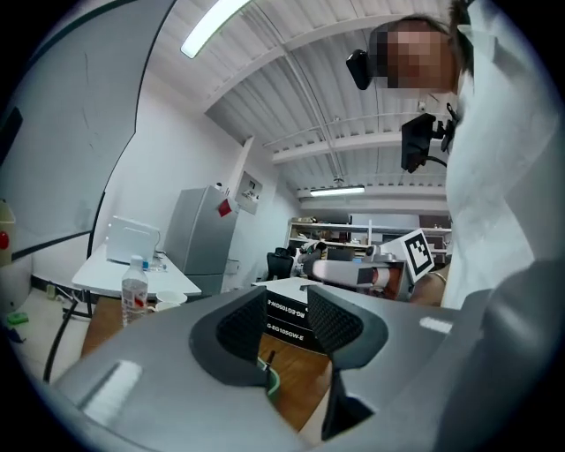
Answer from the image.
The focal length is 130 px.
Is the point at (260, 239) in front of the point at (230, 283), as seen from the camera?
no

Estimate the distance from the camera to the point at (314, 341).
1 foot

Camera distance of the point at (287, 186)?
12 feet

